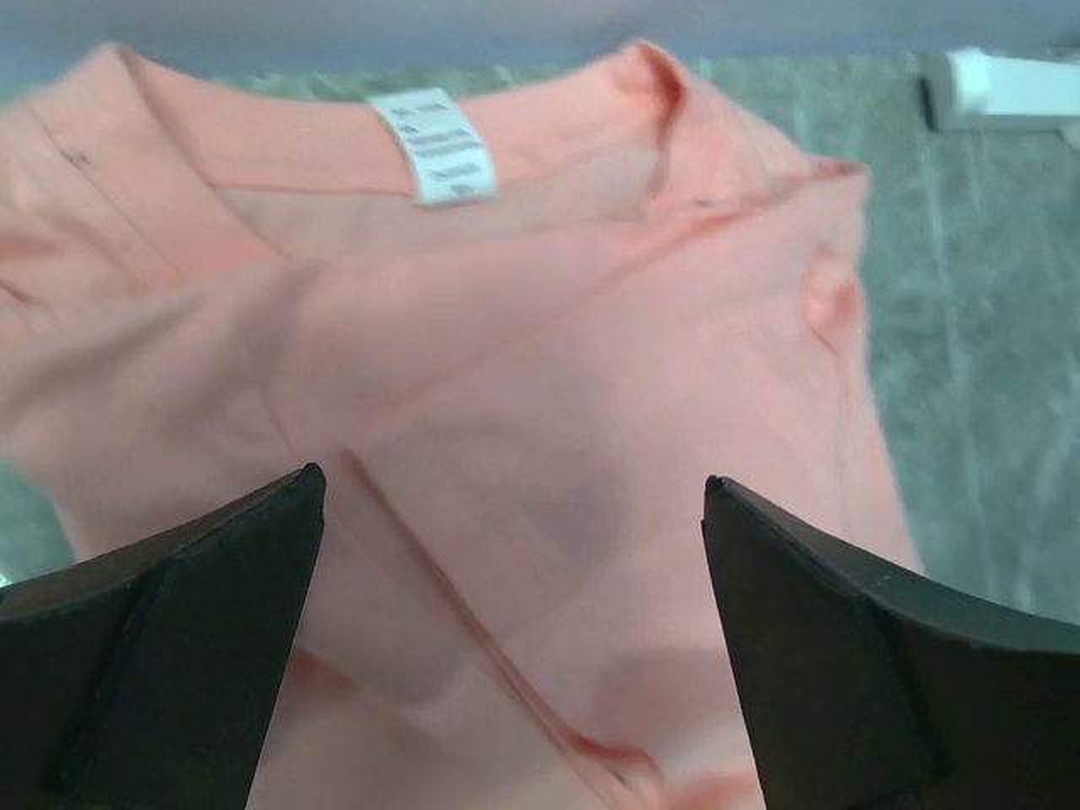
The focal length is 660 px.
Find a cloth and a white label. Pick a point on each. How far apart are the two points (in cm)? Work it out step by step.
Cloth: pixel (518, 375), depth ≈ 18.4 cm
White label: pixel (444, 147), depth ≈ 19.2 cm
Offset in the image plane ≈ 7.0 cm
Depth offset = 19.2 - 18.4 = 0.8 cm
Straight-line distance = √(offset in the image plane² + depth offset²) = √(7.0² + 0.8²) = 7.0 cm
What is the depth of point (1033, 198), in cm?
37.2
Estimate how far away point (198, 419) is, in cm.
13.9
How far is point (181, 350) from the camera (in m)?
0.139
